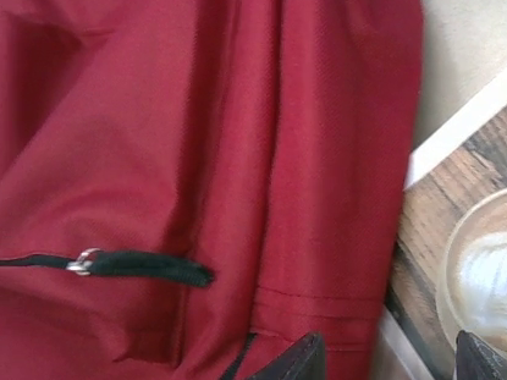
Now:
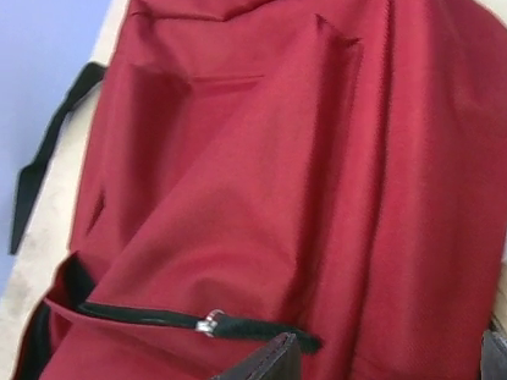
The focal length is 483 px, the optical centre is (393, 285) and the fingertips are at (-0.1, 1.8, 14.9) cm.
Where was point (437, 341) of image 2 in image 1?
[342, 263]
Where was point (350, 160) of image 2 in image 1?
[238, 84]
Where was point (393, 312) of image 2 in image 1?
[294, 237]
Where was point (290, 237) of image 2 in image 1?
[170, 167]
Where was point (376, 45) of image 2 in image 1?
out of view
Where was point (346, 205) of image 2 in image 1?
[235, 131]
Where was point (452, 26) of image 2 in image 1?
out of view
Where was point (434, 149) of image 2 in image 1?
[329, 69]
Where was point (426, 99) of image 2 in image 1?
[320, 17]
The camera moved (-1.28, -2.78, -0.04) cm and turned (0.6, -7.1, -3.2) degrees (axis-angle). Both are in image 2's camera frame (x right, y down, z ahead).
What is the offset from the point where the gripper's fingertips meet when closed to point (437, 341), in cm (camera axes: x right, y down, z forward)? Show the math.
Same point in image 1: (342, 263)
Lens distortion: small
Without the rotation = (342, 263) rotated by (-0.6, 7.1, 3.2) degrees = (403, 267)
Parallax in y = 267 - 341 = -74 px
Pixels from centre = 267 - 285 = -18 px
Depth = (focal length · move down - pixels from centre · move ahead) / parallax = (483 · (-2.78) - (-18) · (-0.04)) / (-74) = (-1342.74 - 0.72) / (-74) = -1343.46 / (-74) = 18.2 cm
Right of the camera = (x - centre x) · depth / focal length = (437 - 393) · 18.2 / 483 = 1.7 cm
Down from the camera = (y - centre y) · depth / focal length = (341 - 285) · 18.2 / 483 = 2.1 cm
Offset = (right, down, depth) - fingertips = (1.7, 2.1, 18.2) - (-0.1, 1.8, 14.9) = (1.8, 0.3, 3.3) cm
If I closed now, would that point be between the fingertips? no
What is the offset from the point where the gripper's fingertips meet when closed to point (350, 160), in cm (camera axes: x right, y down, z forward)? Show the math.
Same point in image 1: (238, 84)
Lens distortion: small
Without the rotation = (238, 84) rotated by (-0.6, 7.1, 3.2) degrees = (313, 89)
Parallax in y = 89 - 160 = -71 px
Pixels from centre = 89 - 285 = -196 px
Depth = (focal length · move down - pixels from centre · move ahead) / parallax = (483 · (-2.78) - (-196) · (-0.04)) / (-71) = (-1342.74 - 7.84) / (-71) = -1350.58 / (-71) = 19.0 cm
Right of the camera = (x - centre x) · depth / focal length = (350 - 393) · 19.0 / 483 = -1.7 cm
Down from the camera = (y - centre y) · depth / focal length = (160 - 285) · 19.0 / 483 = -4.9 cm
Offset = (right, down, depth) - fingertips = (-1.7, -4.9, 19.0) - (-0.1, 1.8, 14.9) = (-1.6, -6.7, 4.1) cm
If I closed now, would that point be between the fingertips? no
